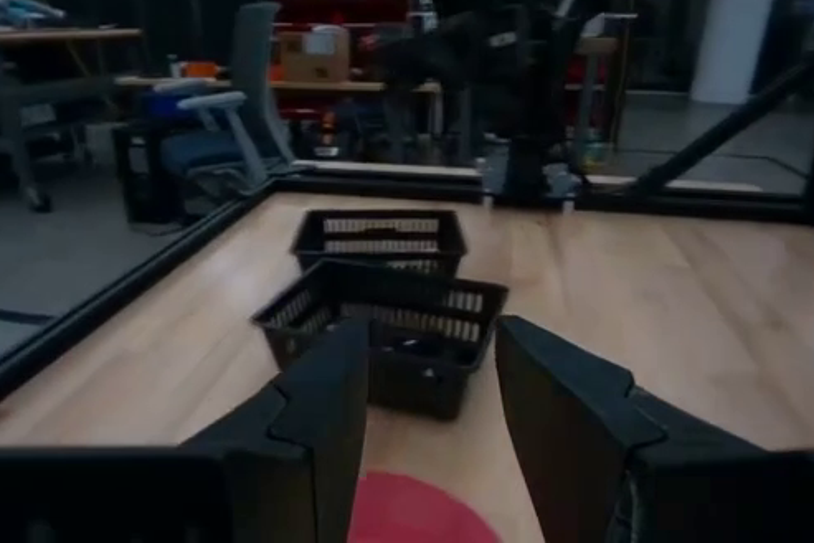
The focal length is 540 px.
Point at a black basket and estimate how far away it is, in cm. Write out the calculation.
Location: (410, 238)
Edge pixels: (298, 237), (465, 244)
Span in the image = sqrt((465 - 298)^2 + (244 - 237)^2) = 167 px
Physical span ≈ 16.1 cm
Depth = focal length * physical span / span in the image = 540 * 16.1 / 167 = 52.1 cm
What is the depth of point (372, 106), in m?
3.001
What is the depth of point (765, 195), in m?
0.718
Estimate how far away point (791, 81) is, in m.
0.629
